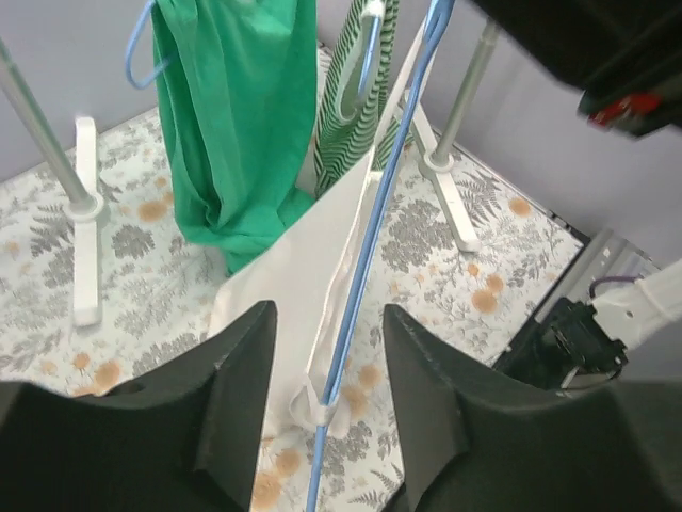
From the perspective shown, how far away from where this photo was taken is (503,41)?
673mm

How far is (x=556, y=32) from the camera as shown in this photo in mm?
117

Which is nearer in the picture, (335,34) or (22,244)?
(22,244)

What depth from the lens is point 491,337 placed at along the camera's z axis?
2.013 ft

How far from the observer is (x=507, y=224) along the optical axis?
0.724 metres

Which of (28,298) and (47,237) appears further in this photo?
(47,237)

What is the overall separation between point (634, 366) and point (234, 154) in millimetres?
647

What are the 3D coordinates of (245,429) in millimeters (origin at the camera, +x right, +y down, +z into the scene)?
(-21, 41, 102)

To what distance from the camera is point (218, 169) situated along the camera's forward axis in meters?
0.430

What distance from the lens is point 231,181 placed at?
46.8 cm

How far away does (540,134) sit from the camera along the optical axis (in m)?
0.722

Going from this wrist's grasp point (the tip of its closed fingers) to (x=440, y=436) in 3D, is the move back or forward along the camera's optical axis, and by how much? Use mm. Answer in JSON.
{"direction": "back", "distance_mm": 76}

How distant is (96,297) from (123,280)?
46 millimetres

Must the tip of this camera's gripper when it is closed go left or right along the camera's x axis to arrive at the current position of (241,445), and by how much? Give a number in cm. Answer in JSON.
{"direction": "left", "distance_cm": 2.0}

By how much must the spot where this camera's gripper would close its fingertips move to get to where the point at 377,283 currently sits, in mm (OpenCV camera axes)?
(69, 17, 483)

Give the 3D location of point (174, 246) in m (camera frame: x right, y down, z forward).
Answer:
(-0.235, -0.019, 0.619)

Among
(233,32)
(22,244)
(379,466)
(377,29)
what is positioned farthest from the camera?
(22,244)

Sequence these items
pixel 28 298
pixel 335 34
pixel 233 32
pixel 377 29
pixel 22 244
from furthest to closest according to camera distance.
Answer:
pixel 335 34
pixel 22 244
pixel 28 298
pixel 233 32
pixel 377 29

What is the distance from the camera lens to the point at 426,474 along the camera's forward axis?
8.3cm

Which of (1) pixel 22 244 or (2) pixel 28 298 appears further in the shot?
(1) pixel 22 244

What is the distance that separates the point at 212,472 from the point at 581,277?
752mm

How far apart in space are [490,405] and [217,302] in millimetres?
554

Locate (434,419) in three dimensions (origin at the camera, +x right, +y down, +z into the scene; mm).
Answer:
(19, 30, 78)

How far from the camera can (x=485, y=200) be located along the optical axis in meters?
0.744

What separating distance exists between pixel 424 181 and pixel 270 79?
0.373 meters

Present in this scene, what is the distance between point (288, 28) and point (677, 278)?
47.1 centimetres

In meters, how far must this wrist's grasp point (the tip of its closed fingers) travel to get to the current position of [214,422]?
0.077
